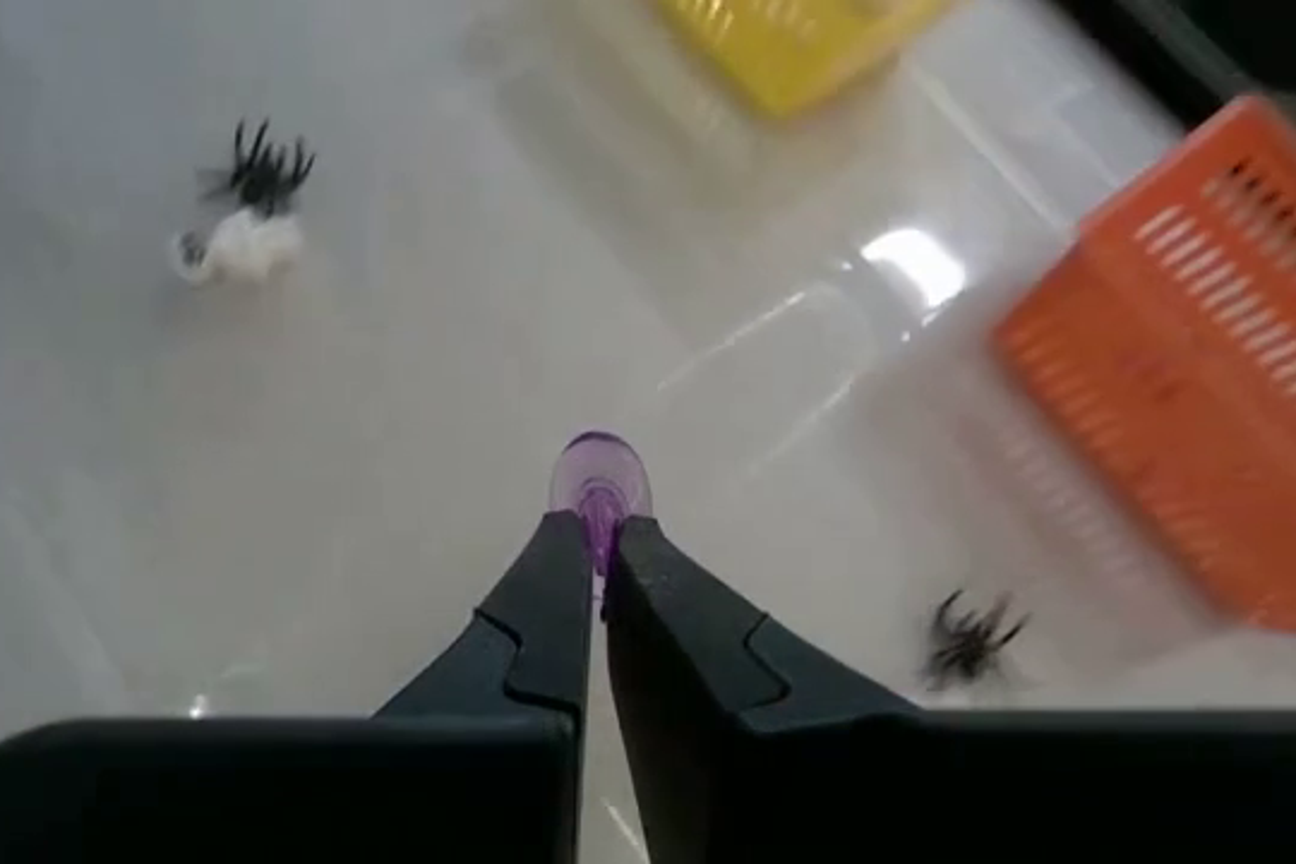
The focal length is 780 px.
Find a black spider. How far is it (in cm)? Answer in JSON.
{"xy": [966, 644], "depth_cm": 22.9}
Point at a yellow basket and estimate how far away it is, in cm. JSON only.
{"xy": [790, 46], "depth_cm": 25.7}
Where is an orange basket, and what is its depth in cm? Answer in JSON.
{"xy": [1153, 344], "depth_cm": 21.9}
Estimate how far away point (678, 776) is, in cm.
7.4
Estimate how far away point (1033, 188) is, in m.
0.31
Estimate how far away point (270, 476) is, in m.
0.20
